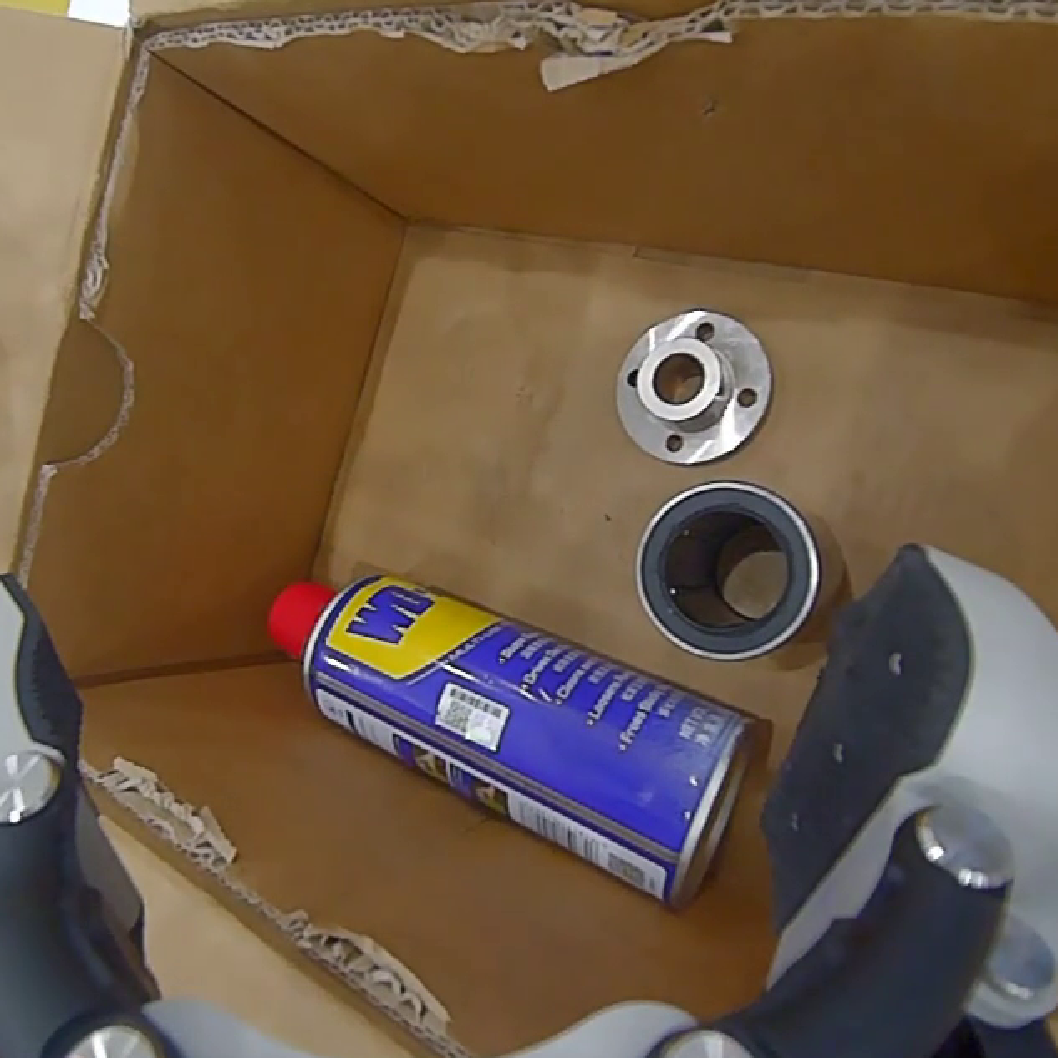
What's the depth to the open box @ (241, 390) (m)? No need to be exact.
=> approximately 0.32m
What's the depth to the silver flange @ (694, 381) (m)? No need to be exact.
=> approximately 0.30m
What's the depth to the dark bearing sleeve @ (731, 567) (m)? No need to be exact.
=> approximately 0.27m
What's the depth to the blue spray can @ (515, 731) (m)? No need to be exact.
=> approximately 0.26m
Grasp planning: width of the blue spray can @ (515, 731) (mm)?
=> approximately 62mm
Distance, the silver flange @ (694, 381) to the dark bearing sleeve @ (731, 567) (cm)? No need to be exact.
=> approximately 7cm
